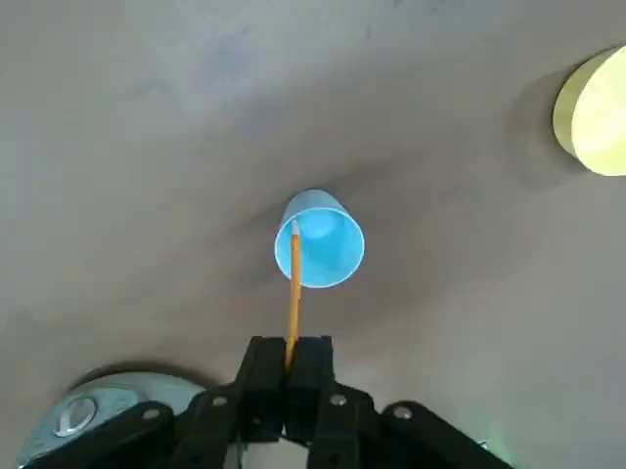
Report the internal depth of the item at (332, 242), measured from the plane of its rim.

75 millimeters

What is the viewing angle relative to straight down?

24°

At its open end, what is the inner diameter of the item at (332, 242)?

70 millimeters

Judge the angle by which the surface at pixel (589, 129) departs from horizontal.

3°

